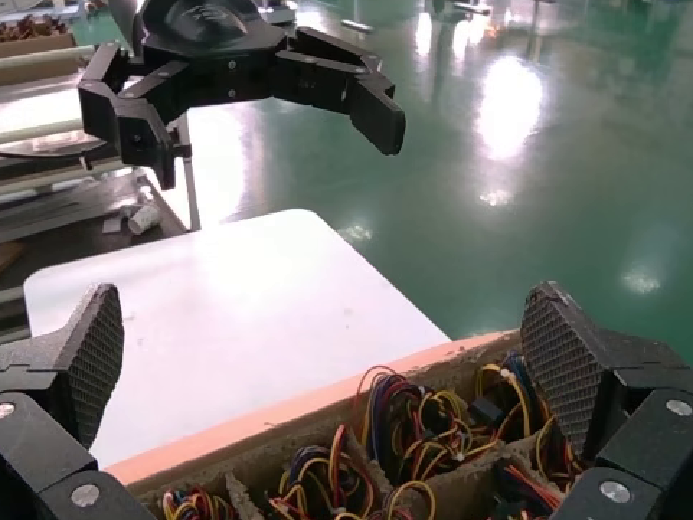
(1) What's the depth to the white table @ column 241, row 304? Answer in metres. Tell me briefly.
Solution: The camera is 1.00m from the white table @ column 241, row 304.
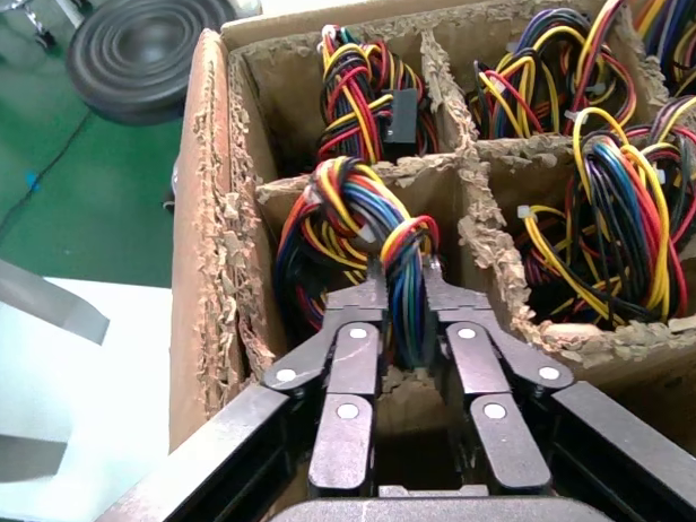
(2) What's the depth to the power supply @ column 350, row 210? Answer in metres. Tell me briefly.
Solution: The camera is 0.15m from the power supply @ column 350, row 210.
